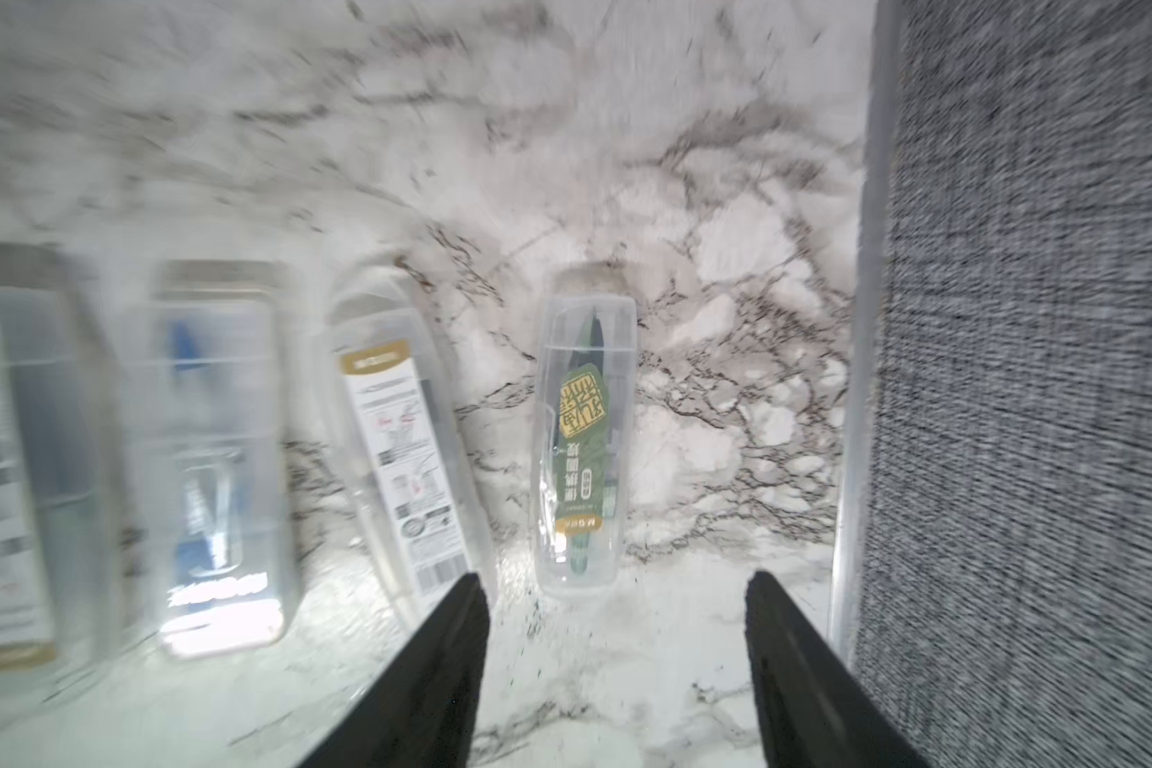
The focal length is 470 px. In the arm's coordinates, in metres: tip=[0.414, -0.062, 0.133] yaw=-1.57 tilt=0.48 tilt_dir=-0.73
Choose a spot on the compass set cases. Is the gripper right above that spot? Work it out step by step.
Compass set cases: at (588, 442)
Where the gripper would land: (533, 433)
Gap right in the image: about 0.025 m
Gap up in the image: about -0.006 m
Image right, in the arm's axes = (cos(yaw), sin(yaw)) = (cos(-1.57), sin(-1.57)) = (0.001, -1.000)
Image up, in the arm's axes = (-sin(yaw), cos(yaw)) = (1.000, 0.001)
Move = gap right * image right + gap up * image up = 0.025 * (0.001, -1.000) + (-0.006) * (1.000, 0.001) = (-0.006, -0.025) m
Target = tip + move = (0.414, -0.062) + (-0.006, -0.025) = (0.408, -0.087) m
Length of the move = sqrt((-0.006)^2 + (-0.025)^2) = 0.026 m
Lined up (within 0.02 m)? 0.026 >= 0.02, so no
